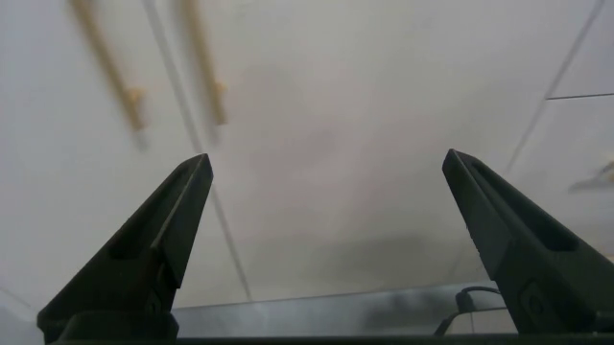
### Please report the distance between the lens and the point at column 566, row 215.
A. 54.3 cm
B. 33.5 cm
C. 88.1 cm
A. 54.3 cm

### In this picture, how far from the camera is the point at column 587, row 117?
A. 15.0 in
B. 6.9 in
A. 15.0 in

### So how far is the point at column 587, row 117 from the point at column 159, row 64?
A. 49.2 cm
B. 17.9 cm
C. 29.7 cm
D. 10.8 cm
A. 49.2 cm

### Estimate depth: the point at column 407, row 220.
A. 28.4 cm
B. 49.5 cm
B. 49.5 cm

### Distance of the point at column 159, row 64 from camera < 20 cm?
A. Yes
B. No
B. No

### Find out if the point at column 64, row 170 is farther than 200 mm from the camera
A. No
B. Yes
B. Yes

